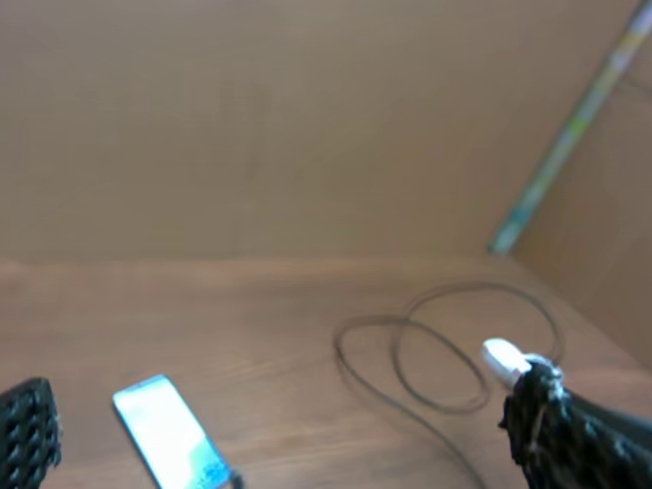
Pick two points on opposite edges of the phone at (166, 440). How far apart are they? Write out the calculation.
Actual size ≈ 7.3 cm
Opposite edges: (142, 455), (198, 422)
Size in pixels = √((198 - 142)² + (455 - 422)²) = 65 px
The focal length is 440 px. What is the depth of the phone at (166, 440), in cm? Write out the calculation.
Depth = focal length · actual size / size in pixels = 440 · 7.3 / 65 = 49.4 cm
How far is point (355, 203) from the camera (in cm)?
89.4
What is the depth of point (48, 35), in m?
0.565
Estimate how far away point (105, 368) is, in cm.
58.5
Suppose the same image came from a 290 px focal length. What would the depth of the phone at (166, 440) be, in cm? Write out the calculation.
Depth = focal length · actual size / size in pixels = 290 · 7.3 / 65 = 32.6 cm
